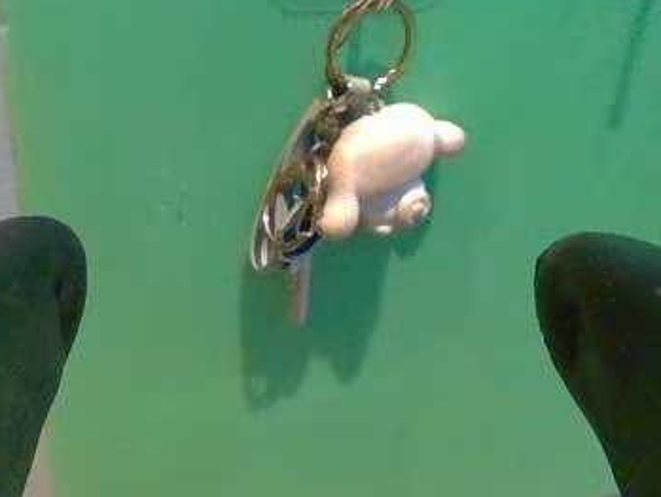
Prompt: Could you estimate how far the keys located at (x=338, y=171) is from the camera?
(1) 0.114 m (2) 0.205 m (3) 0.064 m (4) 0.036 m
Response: (2) 0.205 m

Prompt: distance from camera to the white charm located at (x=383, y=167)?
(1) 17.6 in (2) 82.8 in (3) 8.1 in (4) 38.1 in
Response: (3) 8.1 in

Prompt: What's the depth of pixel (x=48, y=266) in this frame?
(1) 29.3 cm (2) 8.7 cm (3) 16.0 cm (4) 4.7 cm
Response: (2) 8.7 cm

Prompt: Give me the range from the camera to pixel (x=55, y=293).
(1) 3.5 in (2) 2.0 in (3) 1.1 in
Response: (1) 3.5 in

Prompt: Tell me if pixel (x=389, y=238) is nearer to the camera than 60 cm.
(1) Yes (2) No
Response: (1) Yes

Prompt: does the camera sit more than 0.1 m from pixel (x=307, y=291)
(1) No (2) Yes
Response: (2) Yes

